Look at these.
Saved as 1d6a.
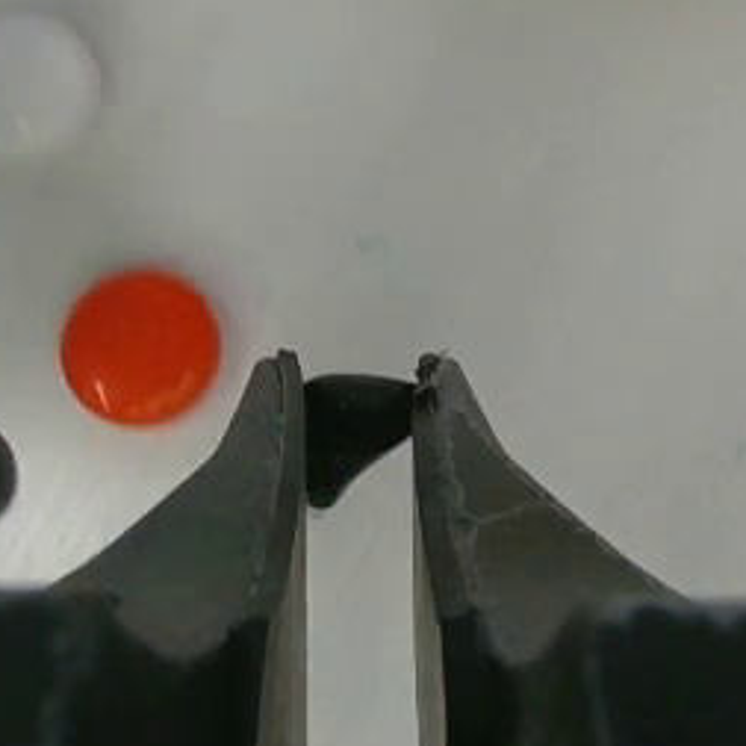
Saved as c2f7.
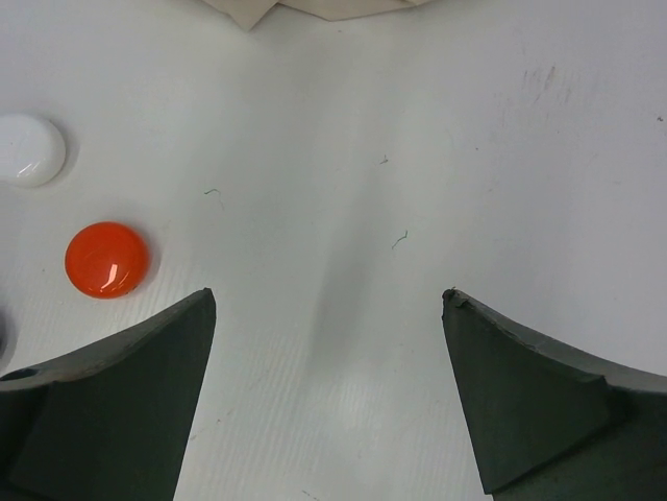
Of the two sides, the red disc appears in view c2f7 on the left.
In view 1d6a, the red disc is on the left.
